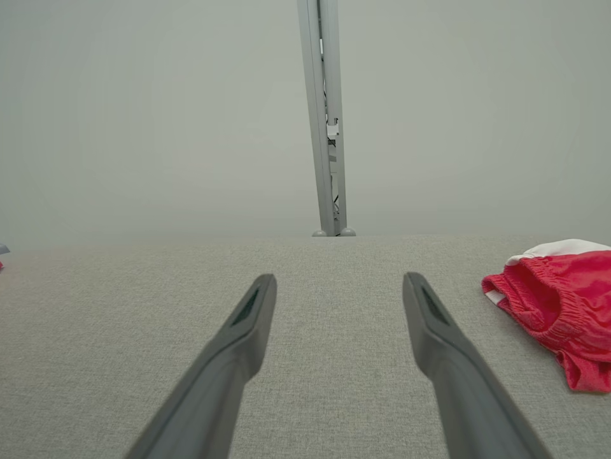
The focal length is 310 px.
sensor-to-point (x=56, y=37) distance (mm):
698
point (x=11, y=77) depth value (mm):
746
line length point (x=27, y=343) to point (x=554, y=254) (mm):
541
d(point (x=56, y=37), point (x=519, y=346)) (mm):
963
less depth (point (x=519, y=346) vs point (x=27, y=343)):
point (x=519, y=346)
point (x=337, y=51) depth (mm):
636
